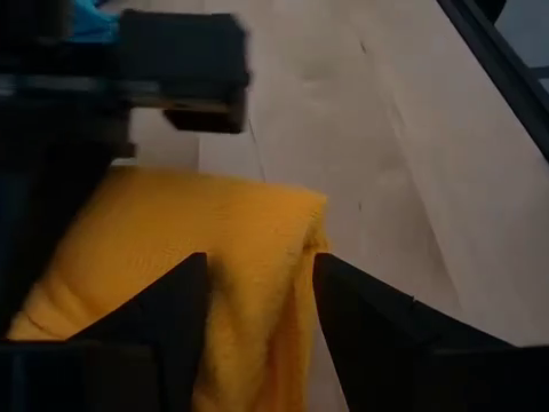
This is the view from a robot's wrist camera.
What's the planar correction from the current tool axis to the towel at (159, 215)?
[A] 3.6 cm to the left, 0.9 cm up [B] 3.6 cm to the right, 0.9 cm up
A
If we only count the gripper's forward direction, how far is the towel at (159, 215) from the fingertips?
2.5 cm.
